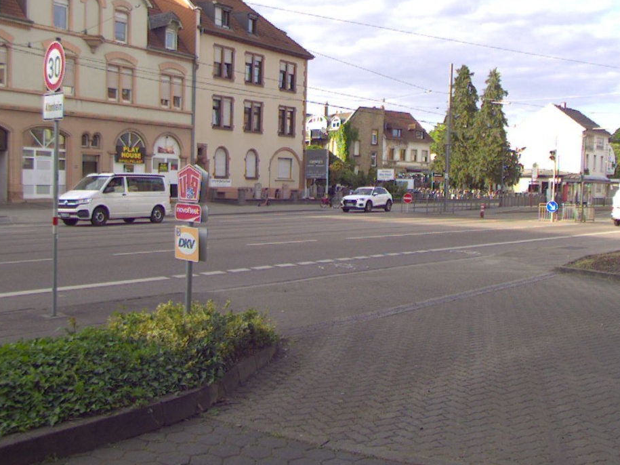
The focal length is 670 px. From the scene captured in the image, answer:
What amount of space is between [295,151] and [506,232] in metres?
30.1

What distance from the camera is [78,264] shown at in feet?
42.4

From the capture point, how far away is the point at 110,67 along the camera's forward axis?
39097 millimetres

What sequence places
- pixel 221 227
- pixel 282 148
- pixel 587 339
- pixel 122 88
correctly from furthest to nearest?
pixel 282 148 → pixel 122 88 → pixel 221 227 → pixel 587 339

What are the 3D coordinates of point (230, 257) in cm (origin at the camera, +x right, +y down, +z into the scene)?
(-179, 53, 1478)

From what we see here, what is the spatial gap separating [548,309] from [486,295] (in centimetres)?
141

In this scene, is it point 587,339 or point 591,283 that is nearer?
point 587,339

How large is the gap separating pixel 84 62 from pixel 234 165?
44.6 ft

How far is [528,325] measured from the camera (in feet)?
27.3

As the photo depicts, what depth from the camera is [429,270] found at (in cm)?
1387

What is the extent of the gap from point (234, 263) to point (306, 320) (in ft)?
19.3

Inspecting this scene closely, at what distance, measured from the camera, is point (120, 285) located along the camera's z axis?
1097cm

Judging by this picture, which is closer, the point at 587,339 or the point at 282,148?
the point at 587,339

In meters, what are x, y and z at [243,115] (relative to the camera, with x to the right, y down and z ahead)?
(-5.22, -8.71, 51.34)

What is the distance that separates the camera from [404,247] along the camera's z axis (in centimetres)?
1856

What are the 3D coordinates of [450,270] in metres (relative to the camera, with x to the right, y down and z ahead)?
(2.88, 0.74, 14.01)

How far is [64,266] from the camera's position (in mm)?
12648

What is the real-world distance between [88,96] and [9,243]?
24.0 metres

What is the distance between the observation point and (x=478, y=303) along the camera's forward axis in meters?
9.93

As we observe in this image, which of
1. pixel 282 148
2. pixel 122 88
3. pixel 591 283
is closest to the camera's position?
pixel 591 283

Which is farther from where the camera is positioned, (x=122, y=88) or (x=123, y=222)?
(x=122, y=88)

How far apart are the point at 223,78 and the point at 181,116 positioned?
4.84 metres

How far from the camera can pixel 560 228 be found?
2805 centimetres
